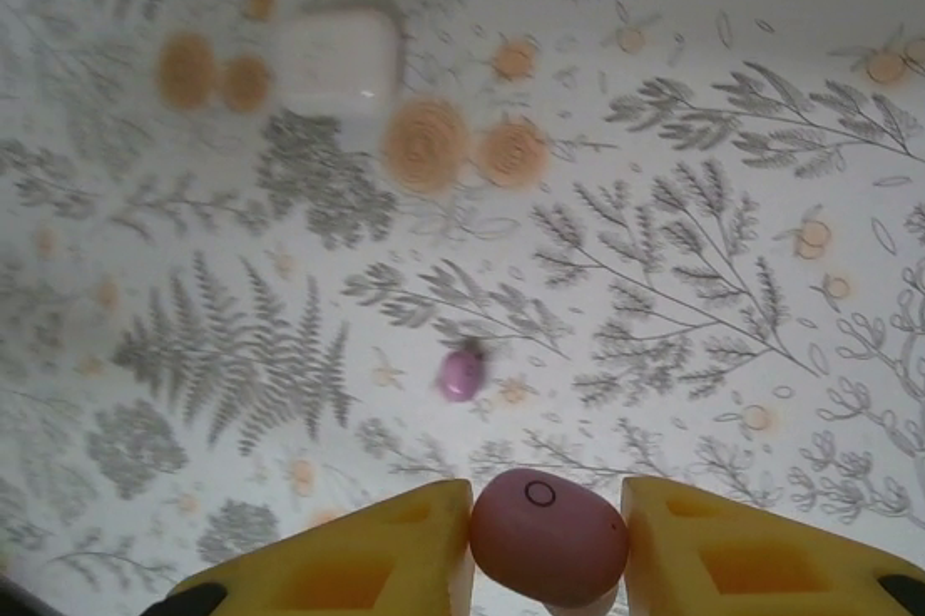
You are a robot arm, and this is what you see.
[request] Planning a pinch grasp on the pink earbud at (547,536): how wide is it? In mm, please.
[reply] About 22 mm
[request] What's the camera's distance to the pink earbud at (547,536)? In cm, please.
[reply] About 8.3 cm
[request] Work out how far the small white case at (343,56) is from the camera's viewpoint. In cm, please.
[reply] About 27.2 cm
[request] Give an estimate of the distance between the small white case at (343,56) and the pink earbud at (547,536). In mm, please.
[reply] About 238 mm
